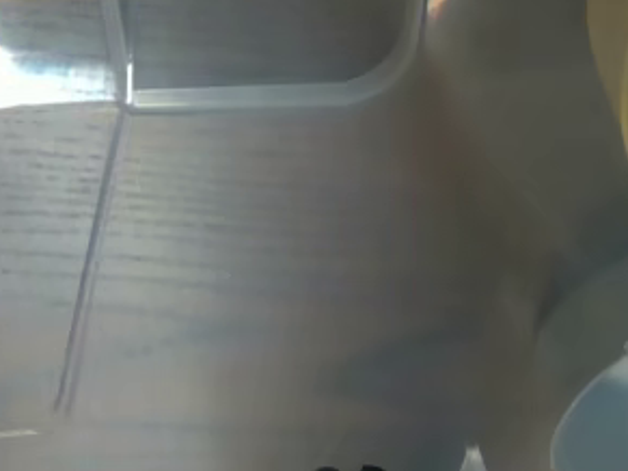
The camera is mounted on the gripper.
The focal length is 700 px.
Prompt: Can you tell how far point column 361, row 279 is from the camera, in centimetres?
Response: about 24.5 centimetres

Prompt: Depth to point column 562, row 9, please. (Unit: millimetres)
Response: about 190 millimetres

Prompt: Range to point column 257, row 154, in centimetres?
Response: about 20.5 centimetres

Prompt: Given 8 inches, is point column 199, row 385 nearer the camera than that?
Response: no

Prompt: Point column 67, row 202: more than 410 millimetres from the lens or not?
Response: no

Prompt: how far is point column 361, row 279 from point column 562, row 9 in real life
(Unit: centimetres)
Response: about 10.7 centimetres

